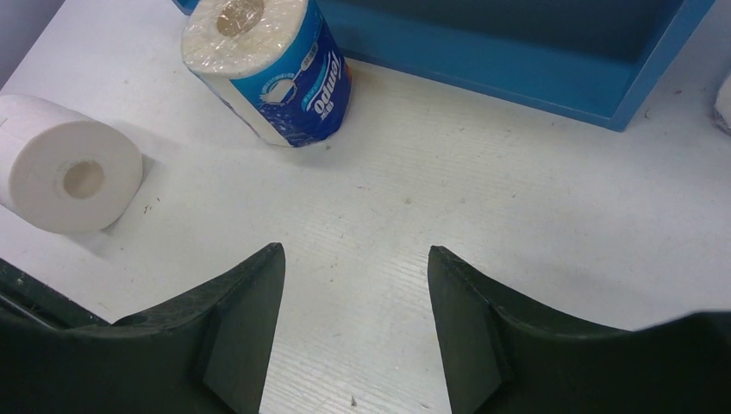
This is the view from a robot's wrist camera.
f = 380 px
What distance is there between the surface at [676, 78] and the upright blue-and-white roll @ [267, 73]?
About 308mm.

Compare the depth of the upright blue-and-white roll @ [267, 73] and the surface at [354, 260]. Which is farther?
The surface at [354, 260].

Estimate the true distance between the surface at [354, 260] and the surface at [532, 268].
About 132mm.

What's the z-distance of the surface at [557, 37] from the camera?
About 314mm.

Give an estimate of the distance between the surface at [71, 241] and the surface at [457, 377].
About 441mm.

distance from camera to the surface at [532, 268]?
About 265mm.

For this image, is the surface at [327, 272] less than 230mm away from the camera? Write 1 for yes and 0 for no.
0

